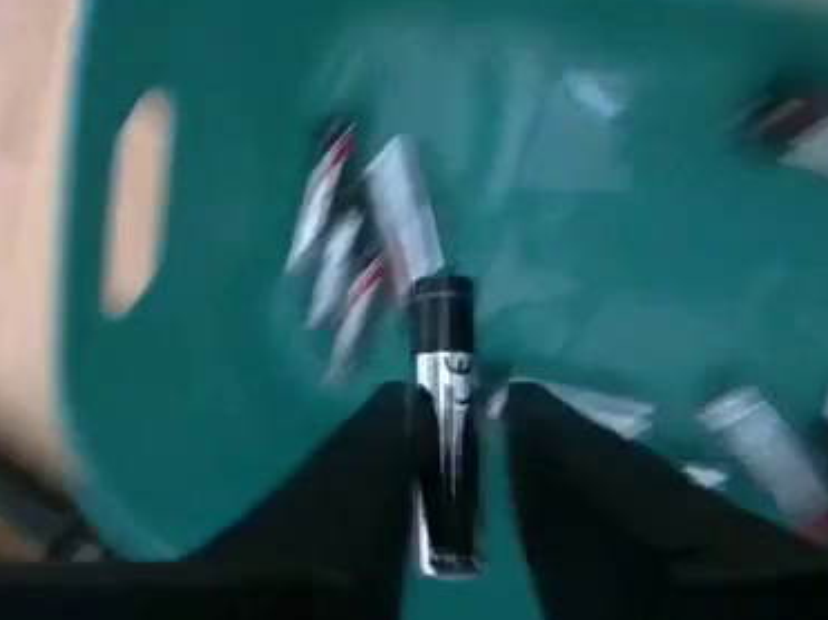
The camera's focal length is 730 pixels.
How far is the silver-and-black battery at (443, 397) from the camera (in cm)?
10.2
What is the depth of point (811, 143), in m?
0.17
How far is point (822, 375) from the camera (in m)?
0.18
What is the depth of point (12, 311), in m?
0.27
